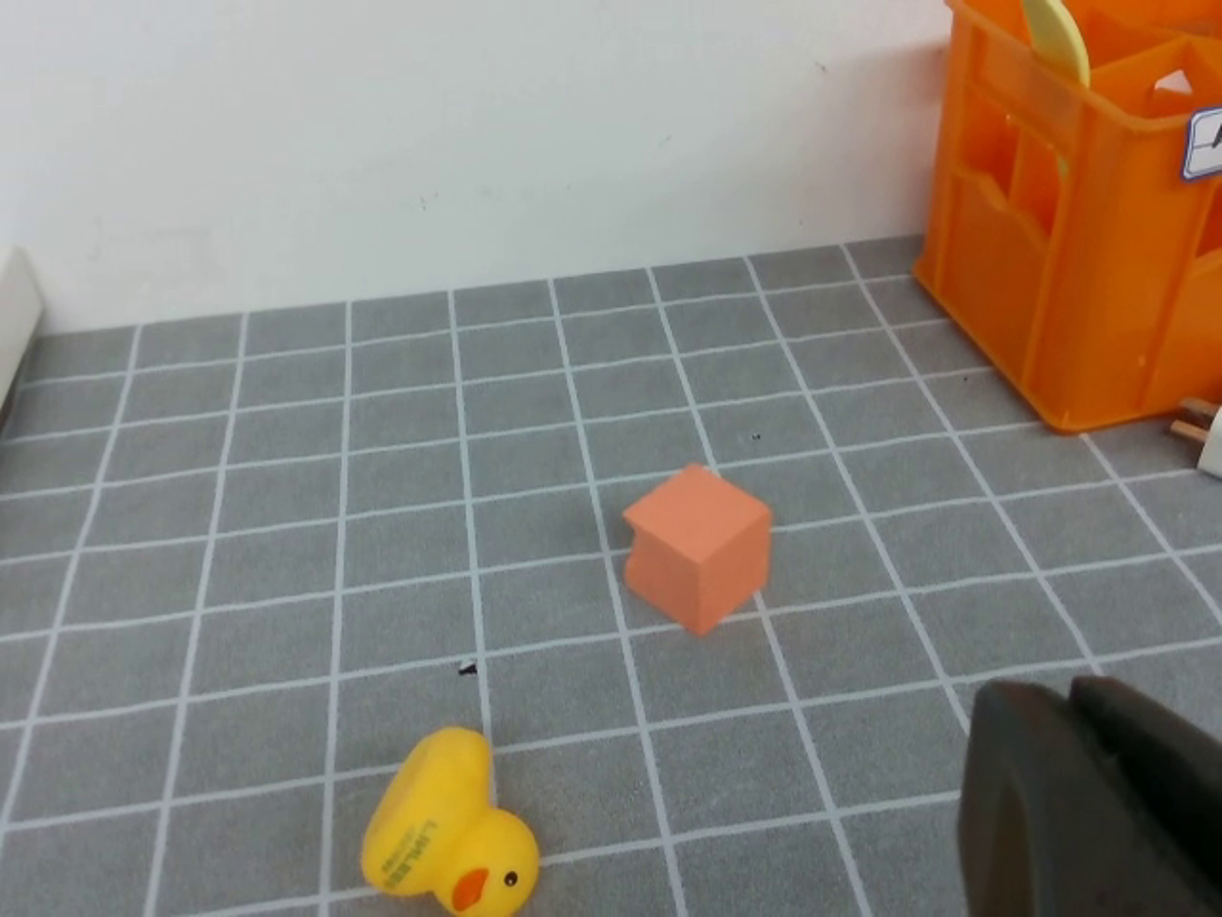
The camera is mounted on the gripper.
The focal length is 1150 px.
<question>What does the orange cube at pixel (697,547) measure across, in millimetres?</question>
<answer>55 millimetres.</answer>
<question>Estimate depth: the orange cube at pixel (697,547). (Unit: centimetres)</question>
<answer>37.4 centimetres.</answer>
